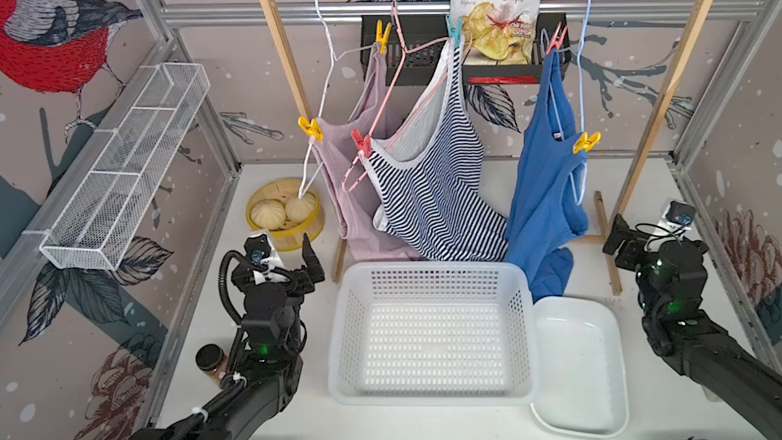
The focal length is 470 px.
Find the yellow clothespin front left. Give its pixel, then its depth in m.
(315, 130), 0.649 m
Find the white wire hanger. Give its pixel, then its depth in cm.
(303, 186), 64.3 cm
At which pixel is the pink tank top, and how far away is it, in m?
(349, 172), 0.674 m
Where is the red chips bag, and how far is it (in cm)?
(499, 25), 87.9 cm
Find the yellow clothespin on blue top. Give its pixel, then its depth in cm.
(587, 143), 63.6 cm
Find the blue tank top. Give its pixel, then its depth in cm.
(550, 210), 77.6 cm
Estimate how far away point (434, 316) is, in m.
0.955
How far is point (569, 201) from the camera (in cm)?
77.3
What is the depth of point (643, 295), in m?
0.715
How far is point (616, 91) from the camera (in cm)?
116.4
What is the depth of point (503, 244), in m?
1.032
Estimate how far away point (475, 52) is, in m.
0.893
